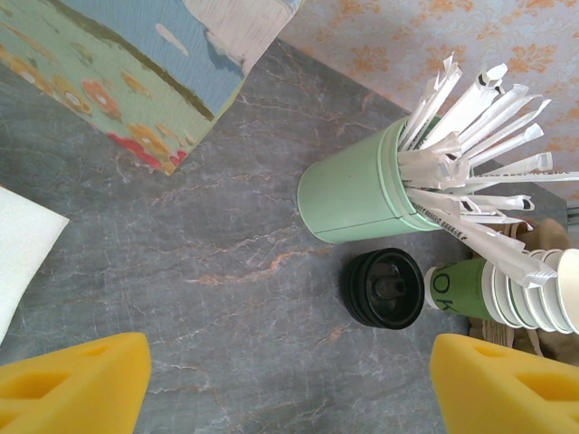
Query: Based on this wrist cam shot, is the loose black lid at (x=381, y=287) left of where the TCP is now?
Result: no
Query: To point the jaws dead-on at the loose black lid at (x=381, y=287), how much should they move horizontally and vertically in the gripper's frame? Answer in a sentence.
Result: The alignment correction needed for the loose black lid at (x=381, y=287) in the gripper's own frame is 10.5 cm to the right and 17.8 cm down.
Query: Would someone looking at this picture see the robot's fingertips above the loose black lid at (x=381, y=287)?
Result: No.
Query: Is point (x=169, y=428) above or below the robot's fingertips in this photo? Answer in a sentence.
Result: In the photo, point (x=169, y=428) is below the robot's fingertips.
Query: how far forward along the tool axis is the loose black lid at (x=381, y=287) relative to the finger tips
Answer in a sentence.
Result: The approach depth from the fingertips to the loose black lid at (x=381, y=287) is about 26.4 cm.
